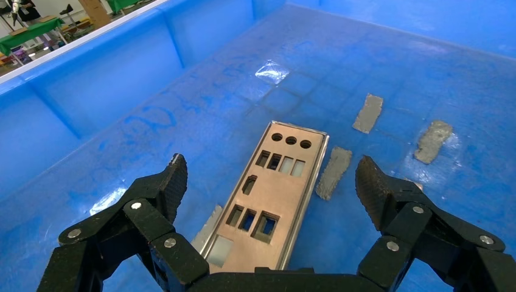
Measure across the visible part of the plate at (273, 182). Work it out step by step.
True size ≈ 5.2 cm
Edges: (234, 190), (304, 214)
Size in pixels = √((304 - 234)² + (214 - 190)²) = 74 px
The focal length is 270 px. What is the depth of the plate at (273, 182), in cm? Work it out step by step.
Distance from the camera = focal length × true size / size in pixels = 270 × 5.2 / 74 = 19.0 cm
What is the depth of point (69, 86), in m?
0.227
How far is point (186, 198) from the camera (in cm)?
20.9
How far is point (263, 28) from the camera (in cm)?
36.3
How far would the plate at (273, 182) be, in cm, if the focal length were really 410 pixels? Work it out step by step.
Distance from the camera = focal length × true size / size in pixels = 410 × 5.2 / 74 = 28.8 cm
